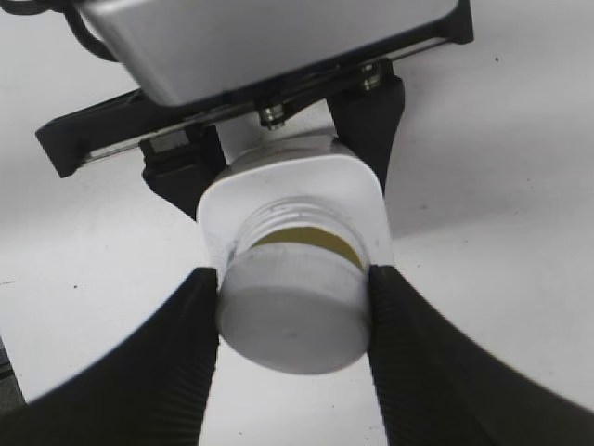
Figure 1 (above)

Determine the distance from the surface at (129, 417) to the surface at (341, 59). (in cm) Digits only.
12.2
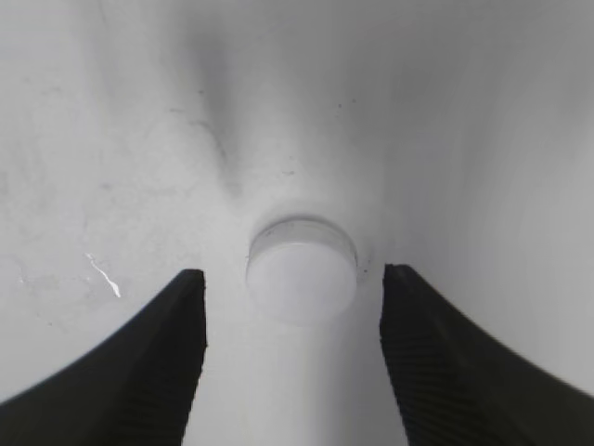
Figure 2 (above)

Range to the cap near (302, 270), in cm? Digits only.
15.5
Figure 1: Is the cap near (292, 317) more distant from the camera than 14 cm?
No
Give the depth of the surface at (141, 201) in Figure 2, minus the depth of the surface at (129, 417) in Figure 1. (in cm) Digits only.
9.2
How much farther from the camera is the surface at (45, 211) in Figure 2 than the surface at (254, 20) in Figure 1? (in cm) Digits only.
8.2
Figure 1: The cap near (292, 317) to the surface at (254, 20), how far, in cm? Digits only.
6.2
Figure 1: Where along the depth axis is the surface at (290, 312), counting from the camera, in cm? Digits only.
10.2
